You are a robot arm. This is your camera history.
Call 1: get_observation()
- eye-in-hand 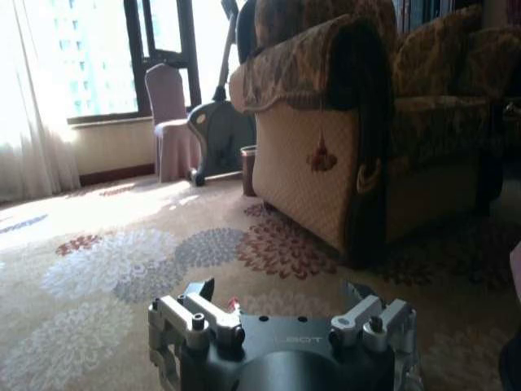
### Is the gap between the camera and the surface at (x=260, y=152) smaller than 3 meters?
yes

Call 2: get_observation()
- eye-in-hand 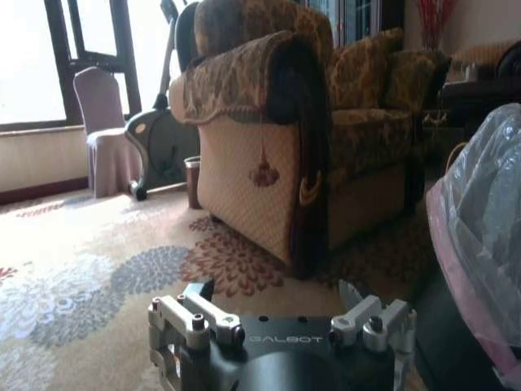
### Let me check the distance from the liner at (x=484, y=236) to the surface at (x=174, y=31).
2.53 meters

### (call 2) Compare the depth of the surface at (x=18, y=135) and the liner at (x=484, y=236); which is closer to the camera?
the liner at (x=484, y=236)

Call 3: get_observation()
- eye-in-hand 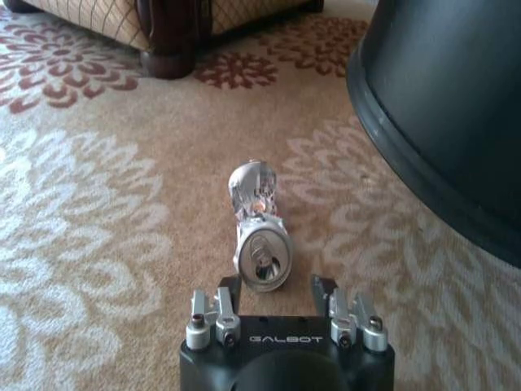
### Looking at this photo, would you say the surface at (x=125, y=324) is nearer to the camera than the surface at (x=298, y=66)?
yes

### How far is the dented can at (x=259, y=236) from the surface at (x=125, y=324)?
0.13 meters

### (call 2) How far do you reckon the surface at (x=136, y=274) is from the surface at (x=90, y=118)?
1.95 meters

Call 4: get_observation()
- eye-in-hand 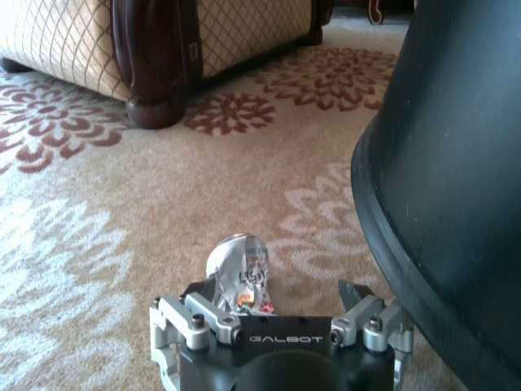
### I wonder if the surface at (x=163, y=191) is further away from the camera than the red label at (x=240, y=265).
yes

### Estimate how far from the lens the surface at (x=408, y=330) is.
0.15 meters

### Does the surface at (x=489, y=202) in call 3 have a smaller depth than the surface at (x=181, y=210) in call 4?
yes

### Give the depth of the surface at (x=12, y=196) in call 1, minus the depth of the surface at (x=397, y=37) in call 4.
1.18 meters

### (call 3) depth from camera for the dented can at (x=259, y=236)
0.25 meters

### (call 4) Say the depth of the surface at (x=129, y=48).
0.46 meters

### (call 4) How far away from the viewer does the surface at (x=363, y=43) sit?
1.13 meters

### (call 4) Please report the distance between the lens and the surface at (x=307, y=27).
1.01 meters

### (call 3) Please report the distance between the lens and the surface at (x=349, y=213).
0.34 meters

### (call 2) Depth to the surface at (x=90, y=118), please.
2.52 meters

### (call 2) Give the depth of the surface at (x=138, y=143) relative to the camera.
2.17 meters

